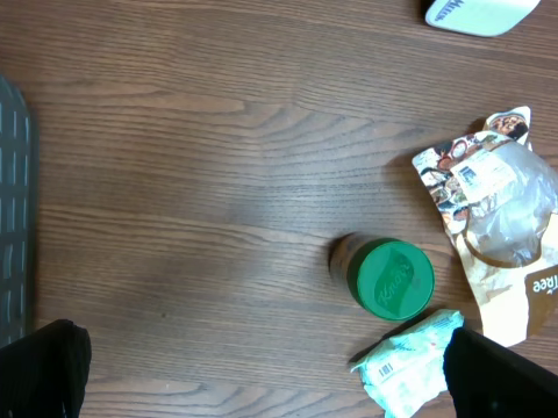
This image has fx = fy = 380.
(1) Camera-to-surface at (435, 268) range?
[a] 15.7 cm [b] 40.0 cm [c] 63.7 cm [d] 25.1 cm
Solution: b
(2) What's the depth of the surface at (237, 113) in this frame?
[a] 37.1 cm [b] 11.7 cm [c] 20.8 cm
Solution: a
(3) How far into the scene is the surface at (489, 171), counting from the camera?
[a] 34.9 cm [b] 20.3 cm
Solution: a
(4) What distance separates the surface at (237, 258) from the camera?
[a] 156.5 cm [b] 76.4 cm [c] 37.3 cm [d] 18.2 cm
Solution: c
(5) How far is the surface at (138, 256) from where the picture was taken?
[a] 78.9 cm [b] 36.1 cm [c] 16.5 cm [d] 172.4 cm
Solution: b
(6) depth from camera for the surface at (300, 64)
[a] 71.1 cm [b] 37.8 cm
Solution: b
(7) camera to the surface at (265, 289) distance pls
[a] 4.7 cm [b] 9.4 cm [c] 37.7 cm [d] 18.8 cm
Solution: c
